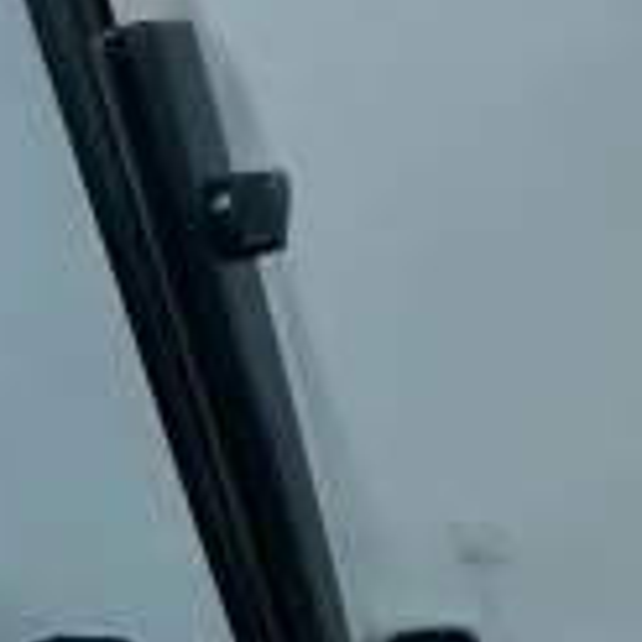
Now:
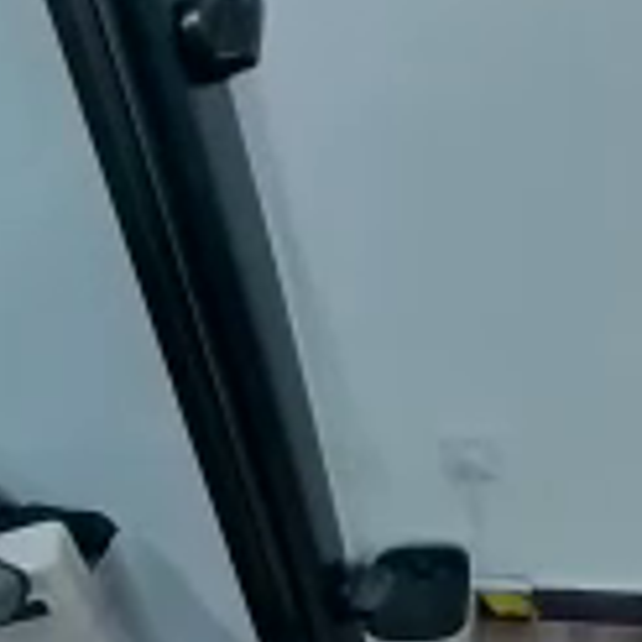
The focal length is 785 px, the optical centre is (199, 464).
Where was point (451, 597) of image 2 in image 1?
out of view
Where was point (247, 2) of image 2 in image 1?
[275, 186]
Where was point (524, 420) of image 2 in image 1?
[532, 506]
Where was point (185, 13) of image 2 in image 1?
[215, 195]
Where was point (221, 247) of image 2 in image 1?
[248, 414]
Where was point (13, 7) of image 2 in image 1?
[48, 177]
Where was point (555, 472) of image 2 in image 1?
[564, 557]
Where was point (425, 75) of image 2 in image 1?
[432, 172]
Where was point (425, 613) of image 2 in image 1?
out of view
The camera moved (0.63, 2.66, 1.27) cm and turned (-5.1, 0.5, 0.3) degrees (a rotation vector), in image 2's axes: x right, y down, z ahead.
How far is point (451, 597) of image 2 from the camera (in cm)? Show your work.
Match in image 1: out of view, so can't triangulate
Depth by eye ≈ 123.3 cm
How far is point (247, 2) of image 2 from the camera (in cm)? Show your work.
Match in image 1: (275, 186)
Lens distortion: too large to triangulate
Depth by eye ≈ 19.5 cm
